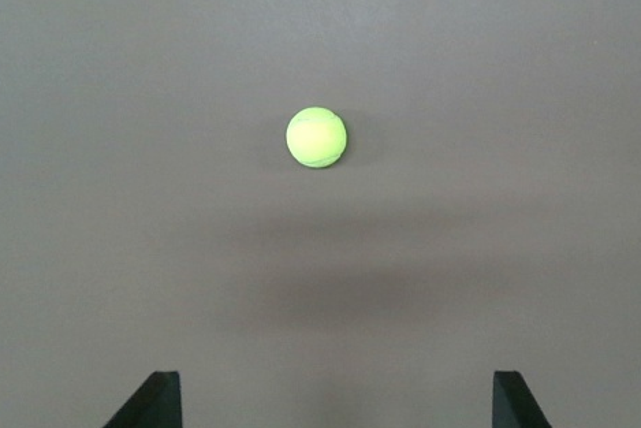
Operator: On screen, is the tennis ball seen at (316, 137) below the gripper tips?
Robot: No
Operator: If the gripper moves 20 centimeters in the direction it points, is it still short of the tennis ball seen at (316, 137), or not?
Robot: Yes
